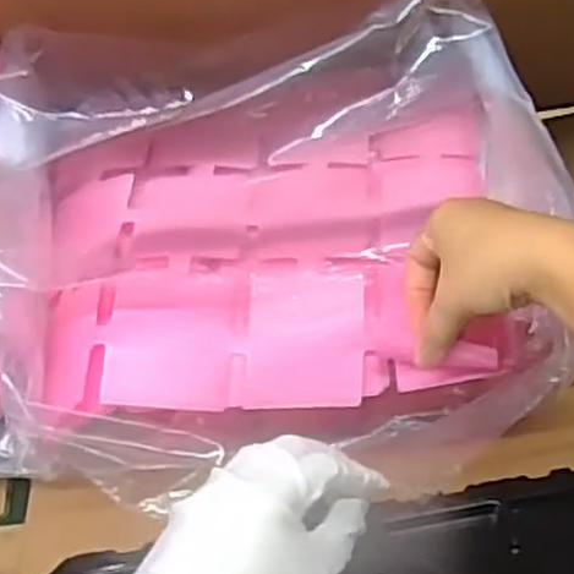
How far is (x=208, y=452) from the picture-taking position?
532mm

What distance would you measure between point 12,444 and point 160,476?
0.494ft

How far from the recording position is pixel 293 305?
557 mm

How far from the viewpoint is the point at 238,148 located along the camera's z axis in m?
0.67

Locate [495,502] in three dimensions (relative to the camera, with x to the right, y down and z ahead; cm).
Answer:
(12.5, 13.0, 50.3)

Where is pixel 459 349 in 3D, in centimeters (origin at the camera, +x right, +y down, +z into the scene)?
(10.1, 3.6, 49.3)

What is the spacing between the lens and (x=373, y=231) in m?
0.57

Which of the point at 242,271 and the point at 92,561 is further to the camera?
the point at 242,271

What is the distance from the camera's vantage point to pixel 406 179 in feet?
2.04

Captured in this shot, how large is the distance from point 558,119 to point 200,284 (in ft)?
1.61

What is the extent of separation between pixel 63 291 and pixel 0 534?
17.6 centimetres

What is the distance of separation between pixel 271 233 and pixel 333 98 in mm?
136

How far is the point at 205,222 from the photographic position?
0.61m

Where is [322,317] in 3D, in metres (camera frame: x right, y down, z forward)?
(0.024, 0.020, 0.549)

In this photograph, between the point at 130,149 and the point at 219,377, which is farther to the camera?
the point at 130,149

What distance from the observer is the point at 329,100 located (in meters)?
0.66

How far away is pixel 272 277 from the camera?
1.873 feet

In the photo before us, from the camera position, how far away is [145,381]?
539 mm

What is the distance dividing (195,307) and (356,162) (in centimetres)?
16.7

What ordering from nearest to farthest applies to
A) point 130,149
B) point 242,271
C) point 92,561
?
point 92,561, point 242,271, point 130,149

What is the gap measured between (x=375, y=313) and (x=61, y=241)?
0.23 m

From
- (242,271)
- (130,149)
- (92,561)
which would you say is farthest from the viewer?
(130,149)
